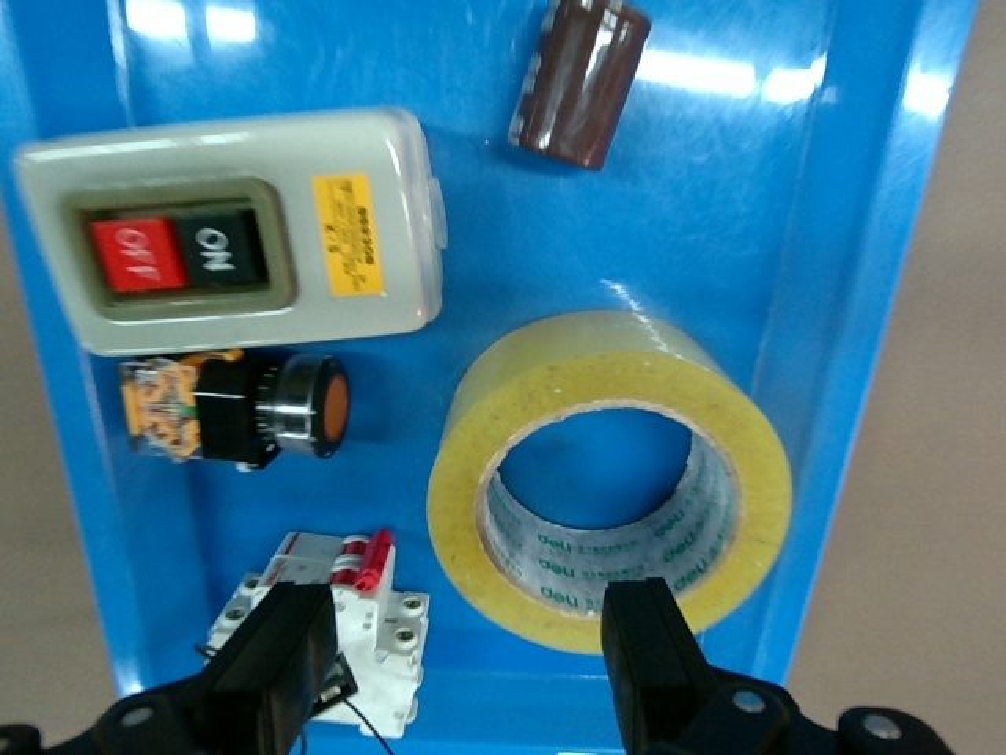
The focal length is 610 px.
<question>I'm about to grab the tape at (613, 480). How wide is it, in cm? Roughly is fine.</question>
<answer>About 12 cm, judging by the image.</answer>
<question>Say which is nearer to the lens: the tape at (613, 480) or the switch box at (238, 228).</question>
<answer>I'd say the switch box.</answer>
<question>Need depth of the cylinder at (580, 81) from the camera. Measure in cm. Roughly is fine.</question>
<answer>Maybe 17 cm.</answer>
